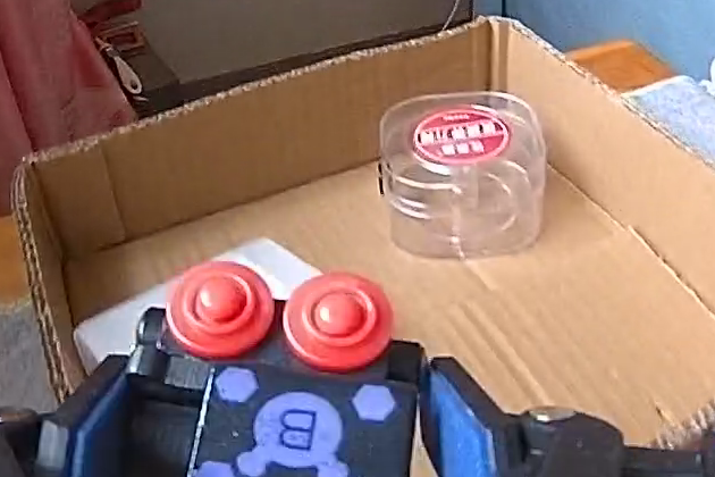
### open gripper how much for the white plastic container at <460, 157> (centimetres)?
7 centimetres

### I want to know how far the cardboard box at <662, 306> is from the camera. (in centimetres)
32 centimetres

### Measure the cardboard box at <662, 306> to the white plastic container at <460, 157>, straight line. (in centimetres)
11 centimetres

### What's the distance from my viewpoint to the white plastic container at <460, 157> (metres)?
0.36 metres

